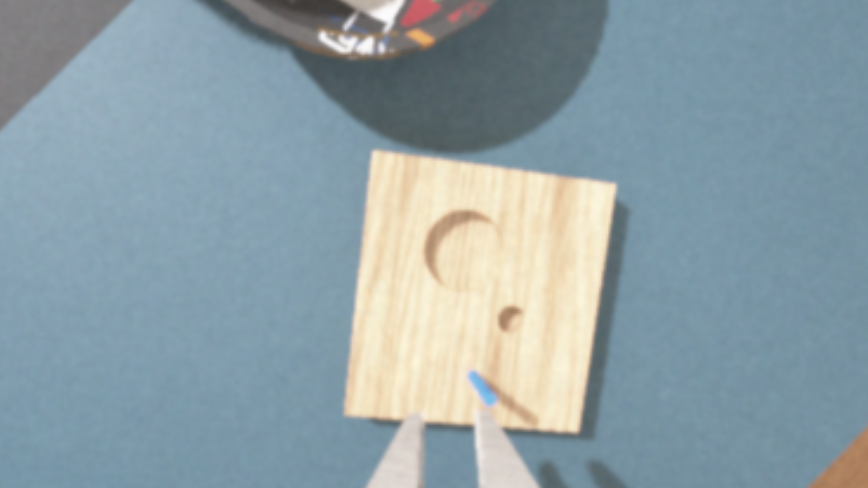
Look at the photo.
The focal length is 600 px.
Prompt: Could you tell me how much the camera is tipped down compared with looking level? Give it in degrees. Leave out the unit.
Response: 83

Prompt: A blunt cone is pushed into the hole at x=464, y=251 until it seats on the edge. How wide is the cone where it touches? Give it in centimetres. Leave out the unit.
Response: 3

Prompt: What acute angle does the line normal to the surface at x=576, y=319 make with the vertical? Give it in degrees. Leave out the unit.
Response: 0

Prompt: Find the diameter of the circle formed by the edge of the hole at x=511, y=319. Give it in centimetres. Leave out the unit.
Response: 1

